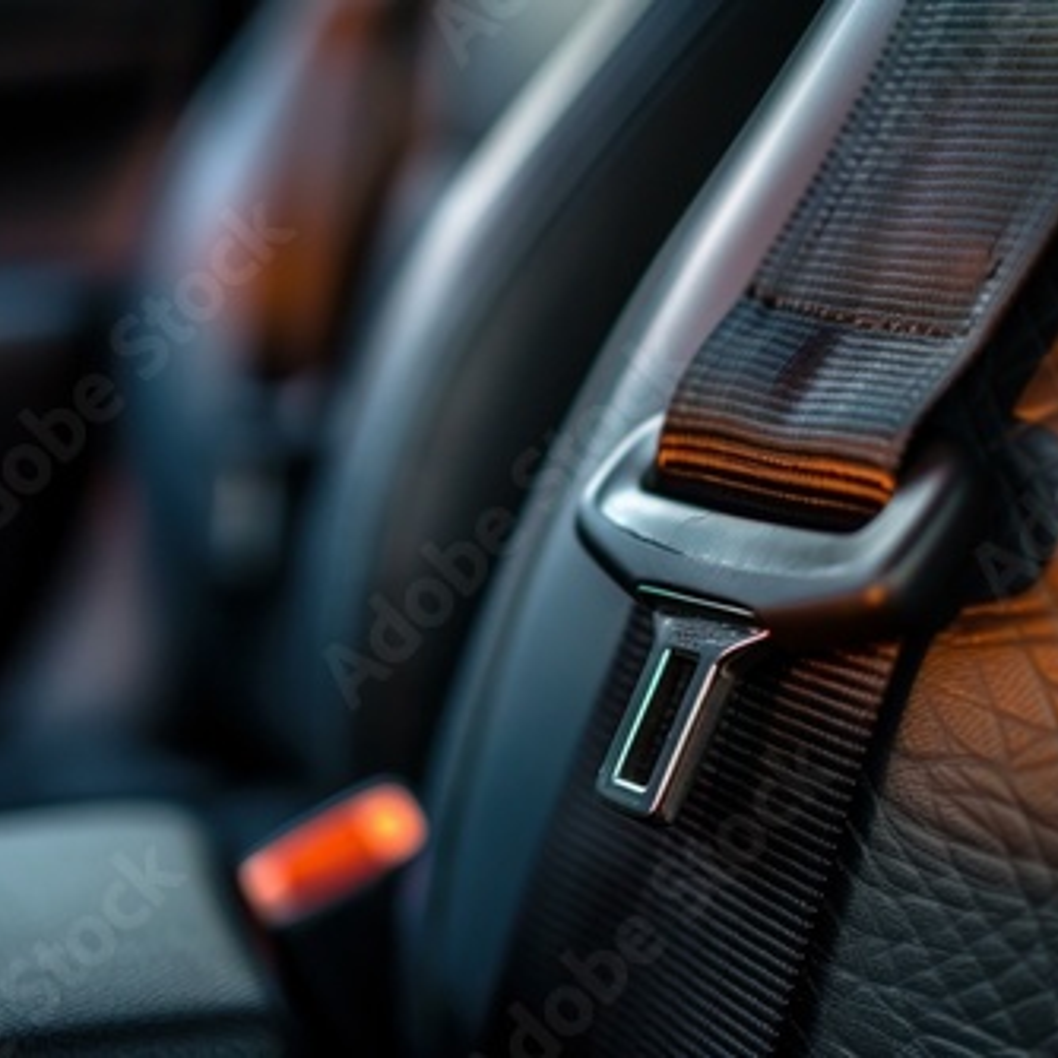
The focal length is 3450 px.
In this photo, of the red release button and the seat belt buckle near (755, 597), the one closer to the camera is the seat belt buckle.
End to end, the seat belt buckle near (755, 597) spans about 72 millimetres.
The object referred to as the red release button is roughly 36 millimetres long.
